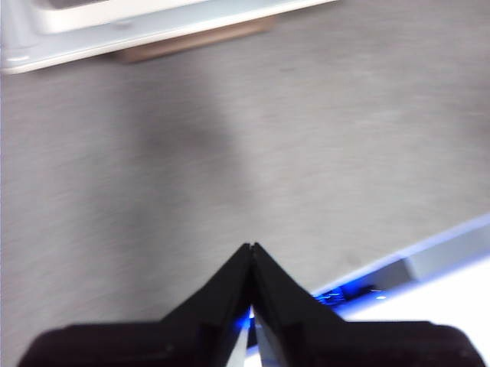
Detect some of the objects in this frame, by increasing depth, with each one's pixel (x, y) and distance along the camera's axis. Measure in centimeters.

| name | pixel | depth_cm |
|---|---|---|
| white plastic tray | [26, 48] | 24.6 |
| brown wooden block | [154, 50] | 30.0 |

